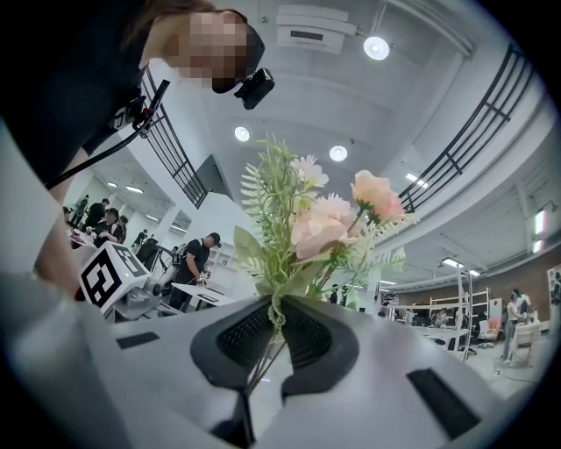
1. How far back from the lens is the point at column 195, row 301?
282.7 cm or so.
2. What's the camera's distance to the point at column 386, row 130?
The depth is 284.4 cm.
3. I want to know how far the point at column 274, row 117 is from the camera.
Close to 363.6 cm.
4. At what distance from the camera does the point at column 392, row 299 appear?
198.9 cm.
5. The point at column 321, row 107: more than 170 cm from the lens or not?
yep
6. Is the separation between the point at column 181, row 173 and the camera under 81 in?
nope
